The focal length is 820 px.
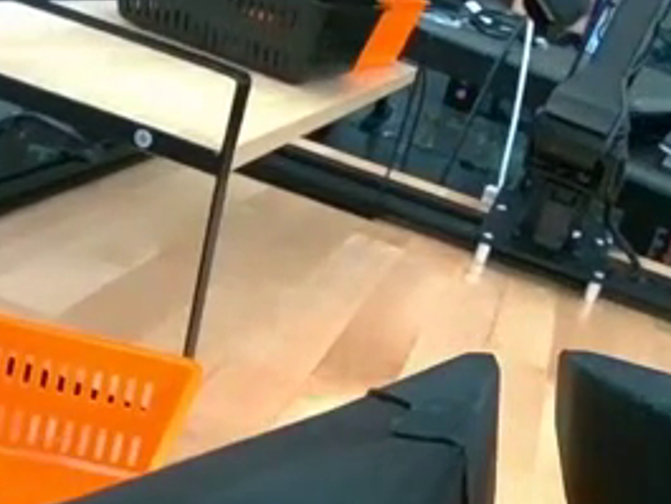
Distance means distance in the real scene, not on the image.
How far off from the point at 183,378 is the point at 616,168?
1.662ft

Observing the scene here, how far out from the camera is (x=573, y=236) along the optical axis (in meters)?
0.762

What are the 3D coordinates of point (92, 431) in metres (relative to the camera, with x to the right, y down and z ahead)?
(-0.104, 0.079, 0.376)

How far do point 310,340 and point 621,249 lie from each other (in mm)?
421

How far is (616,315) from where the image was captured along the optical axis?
706 mm

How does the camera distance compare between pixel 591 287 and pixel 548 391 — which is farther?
pixel 591 287

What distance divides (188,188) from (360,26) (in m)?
0.234

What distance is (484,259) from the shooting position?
2.468ft

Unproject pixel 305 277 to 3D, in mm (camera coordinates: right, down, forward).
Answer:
(-20, 19, 622)

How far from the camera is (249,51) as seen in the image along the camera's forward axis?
550mm

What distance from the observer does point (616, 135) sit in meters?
0.697

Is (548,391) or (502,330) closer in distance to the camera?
(548,391)

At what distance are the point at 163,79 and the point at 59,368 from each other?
157 millimetres

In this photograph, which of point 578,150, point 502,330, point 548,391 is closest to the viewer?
point 548,391

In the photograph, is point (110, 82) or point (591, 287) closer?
point (110, 82)

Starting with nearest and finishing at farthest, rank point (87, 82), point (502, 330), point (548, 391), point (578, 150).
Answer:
point (87, 82) → point (548, 391) → point (502, 330) → point (578, 150)

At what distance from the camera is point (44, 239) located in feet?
1.884

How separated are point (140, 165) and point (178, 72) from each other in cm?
30.1

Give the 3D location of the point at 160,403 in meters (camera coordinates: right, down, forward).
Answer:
(-0.074, 0.066, 0.372)

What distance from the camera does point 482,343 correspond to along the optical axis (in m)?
0.592

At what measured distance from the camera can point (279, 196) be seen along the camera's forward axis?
0.775 metres

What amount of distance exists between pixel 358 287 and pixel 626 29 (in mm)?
292

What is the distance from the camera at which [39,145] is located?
68.5 cm
